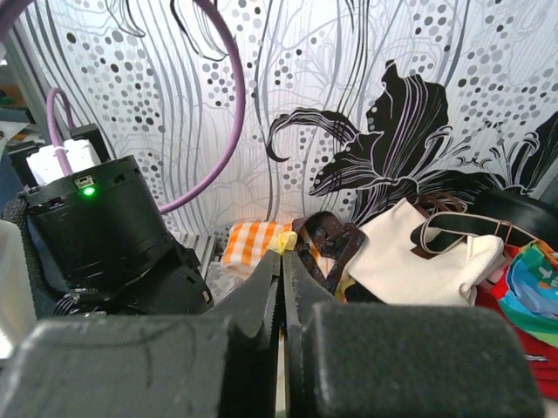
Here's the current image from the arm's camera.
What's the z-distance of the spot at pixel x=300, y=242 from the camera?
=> About 755 mm.
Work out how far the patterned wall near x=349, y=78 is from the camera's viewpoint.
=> About 597 mm.
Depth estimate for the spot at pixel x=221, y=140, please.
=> About 699 mm.
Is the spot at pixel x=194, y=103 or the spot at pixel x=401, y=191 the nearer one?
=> The spot at pixel x=194, y=103.
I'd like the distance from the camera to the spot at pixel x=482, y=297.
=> About 608 mm.
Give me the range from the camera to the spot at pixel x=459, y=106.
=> About 620 mm.
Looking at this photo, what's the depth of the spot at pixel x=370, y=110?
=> About 637 mm.
